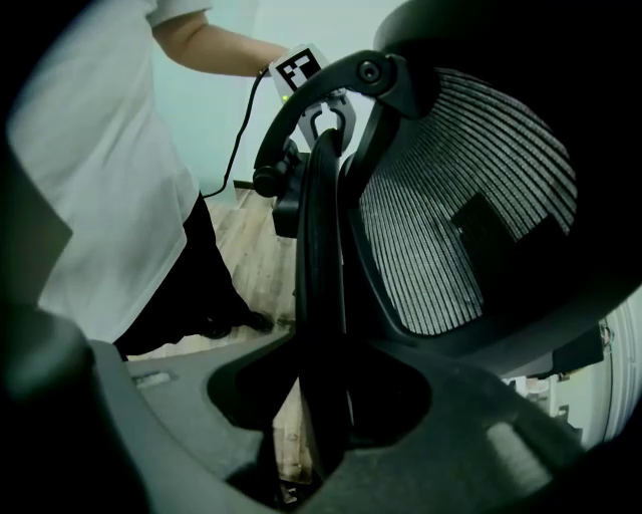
Camera distance of point 294,263? Measure in cm.

136 centimetres.

What's the range from the camera to point 272,302? Measure in cm.

114 centimetres.

Straight-line distance, point 294,263 to point 242,196? Measure in cm.

114 centimetres.

